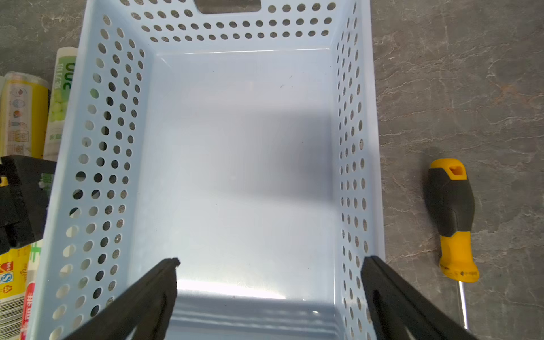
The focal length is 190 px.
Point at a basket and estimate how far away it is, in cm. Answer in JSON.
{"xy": [220, 155], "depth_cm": 23.1}
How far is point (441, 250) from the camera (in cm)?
19.9
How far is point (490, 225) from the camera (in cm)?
20.1
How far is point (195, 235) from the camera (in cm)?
22.0
